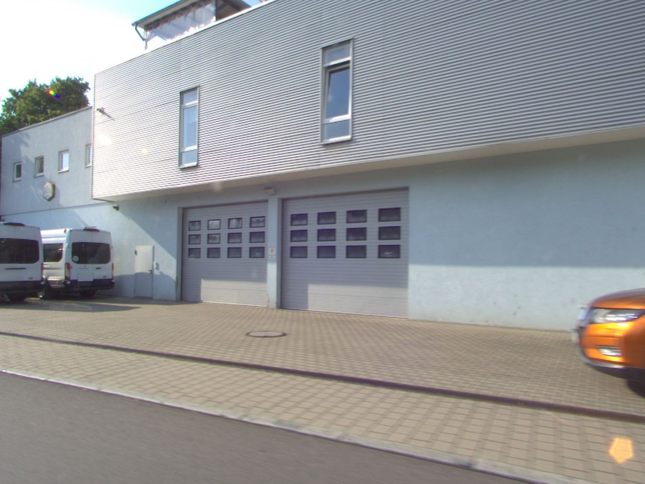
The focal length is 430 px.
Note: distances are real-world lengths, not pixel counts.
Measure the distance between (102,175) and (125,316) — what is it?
8963mm

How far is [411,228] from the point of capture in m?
11.7

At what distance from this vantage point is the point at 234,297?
15184 mm

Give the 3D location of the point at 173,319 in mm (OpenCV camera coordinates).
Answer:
(-3715, 1865, 10644)

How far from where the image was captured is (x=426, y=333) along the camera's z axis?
9132 mm

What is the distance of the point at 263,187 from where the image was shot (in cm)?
1449

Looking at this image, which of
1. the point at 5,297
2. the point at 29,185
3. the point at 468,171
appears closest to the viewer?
the point at 468,171

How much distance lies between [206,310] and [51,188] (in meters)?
14.0

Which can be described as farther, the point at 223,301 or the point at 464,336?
the point at 223,301

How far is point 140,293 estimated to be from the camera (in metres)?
17.6

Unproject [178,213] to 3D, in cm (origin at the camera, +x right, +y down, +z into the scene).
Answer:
(-558, -106, 1672)

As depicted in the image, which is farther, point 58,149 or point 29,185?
point 29,185

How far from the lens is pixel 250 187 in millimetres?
14782

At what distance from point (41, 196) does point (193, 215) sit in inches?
446

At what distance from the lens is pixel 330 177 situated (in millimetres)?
13125

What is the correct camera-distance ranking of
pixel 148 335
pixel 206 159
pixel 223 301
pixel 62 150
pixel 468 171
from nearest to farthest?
pixel 148 335, pixel 468 171, pixel 206 159, pixel 223 301, pixel 62 150

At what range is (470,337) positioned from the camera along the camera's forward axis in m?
8.72

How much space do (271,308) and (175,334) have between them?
5.41 meters

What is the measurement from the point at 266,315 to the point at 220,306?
2850mm

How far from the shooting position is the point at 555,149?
10006mm

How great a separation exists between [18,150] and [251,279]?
1820cm

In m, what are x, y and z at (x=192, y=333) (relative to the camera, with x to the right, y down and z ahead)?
(-2.60, 1.75, 8.50)

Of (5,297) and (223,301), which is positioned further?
(5,297)
